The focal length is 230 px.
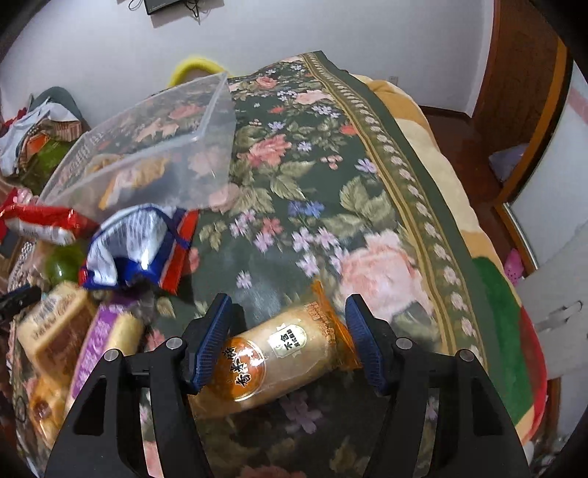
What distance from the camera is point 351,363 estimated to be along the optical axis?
0.319 feet

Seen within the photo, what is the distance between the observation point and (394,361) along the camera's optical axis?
0.217 ft

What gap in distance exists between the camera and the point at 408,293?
118 mm

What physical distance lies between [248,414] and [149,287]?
10.8 centimetres

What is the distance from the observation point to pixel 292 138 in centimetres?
22.0

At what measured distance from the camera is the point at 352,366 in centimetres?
9.7

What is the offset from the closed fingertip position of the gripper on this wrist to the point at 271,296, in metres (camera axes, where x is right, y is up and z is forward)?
(-0.011, 0.005, 0.003)

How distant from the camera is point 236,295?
134 mm

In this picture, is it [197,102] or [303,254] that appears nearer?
[303,254]

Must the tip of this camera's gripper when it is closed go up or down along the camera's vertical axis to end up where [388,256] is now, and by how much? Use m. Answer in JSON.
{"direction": "up", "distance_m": 0.029}

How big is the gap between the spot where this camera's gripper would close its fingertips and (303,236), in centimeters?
4.8

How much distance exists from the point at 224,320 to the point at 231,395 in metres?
0.035

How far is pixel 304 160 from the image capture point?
0.646 feet

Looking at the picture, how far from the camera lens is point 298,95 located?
0.293 metres

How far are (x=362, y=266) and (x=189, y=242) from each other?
0.407ft

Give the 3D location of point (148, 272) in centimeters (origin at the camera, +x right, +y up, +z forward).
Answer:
(-7.8, -1.6, 11.0)

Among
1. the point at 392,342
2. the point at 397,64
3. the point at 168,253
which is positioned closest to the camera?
the point at 392,342

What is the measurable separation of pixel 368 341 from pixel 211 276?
0.342ft

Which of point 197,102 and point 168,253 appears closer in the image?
point 168,253

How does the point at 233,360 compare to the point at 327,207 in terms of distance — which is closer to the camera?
the point at 233,360

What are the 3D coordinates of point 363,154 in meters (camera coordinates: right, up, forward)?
(0.070, 0.082, 0.190)

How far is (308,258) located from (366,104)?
0.745ft

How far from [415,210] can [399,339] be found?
11.2 centimetres

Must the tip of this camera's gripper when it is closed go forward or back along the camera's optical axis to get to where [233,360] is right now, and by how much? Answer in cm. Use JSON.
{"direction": "back", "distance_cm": 4.1}

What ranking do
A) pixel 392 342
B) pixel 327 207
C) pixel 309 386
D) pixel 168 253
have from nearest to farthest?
pixel 392 342, pixel 309 386, pixel 168 253, pixel 327 207

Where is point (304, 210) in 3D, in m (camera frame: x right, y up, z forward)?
(0.012, 0.024, 0.164)

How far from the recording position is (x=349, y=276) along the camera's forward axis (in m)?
0.132
